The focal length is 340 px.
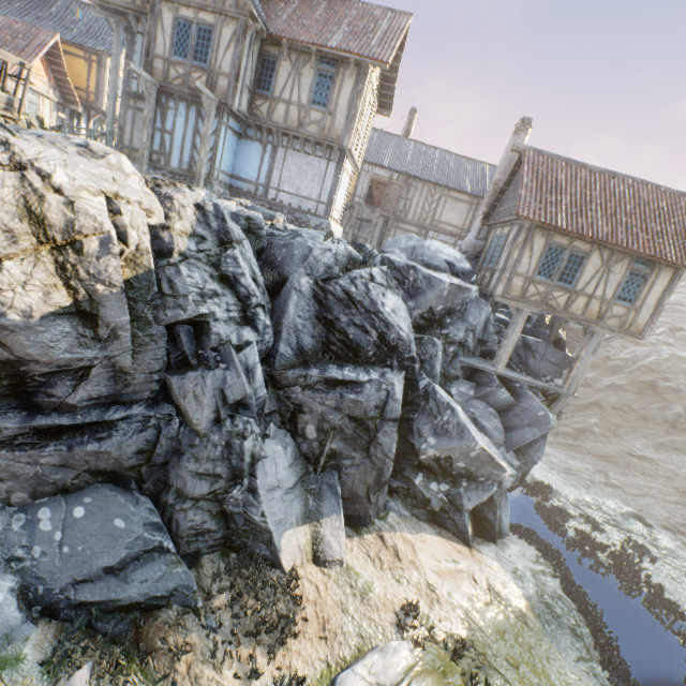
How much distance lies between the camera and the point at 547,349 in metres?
16.0

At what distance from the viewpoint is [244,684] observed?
20.4 ft

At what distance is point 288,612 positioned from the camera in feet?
24.0

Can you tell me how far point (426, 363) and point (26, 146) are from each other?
38.5ft

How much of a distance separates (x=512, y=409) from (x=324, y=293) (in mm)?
10386

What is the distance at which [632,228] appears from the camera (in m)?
13.2

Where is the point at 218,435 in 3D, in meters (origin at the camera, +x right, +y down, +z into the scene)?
(-2.74, 2.04, 7.54)

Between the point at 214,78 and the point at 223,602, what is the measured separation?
56.3 ft

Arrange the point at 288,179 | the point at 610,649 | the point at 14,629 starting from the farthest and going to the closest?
the point at 288,179
the point at 610,649
the point at 14,629

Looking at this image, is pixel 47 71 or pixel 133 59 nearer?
pixel 133 59

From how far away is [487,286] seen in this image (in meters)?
14.9

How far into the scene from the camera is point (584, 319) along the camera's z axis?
45.5 feet

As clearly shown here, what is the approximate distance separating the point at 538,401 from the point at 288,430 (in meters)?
11.3

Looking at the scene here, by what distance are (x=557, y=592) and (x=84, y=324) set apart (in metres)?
16.5

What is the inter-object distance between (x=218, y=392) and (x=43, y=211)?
13.9 feet

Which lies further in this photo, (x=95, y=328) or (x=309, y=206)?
(x=309, y=206)

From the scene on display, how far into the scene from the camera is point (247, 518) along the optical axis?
7.90 meters

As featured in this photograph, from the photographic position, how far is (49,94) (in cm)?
2034

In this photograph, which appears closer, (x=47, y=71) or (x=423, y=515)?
(x=423, y=515)

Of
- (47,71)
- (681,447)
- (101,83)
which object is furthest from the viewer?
(681,447)

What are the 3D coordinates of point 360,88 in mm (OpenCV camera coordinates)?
(714, -10280, 13852)

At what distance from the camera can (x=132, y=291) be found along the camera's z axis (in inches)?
258

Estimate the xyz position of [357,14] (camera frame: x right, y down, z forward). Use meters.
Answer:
(0.61, -13.77, 14.38)
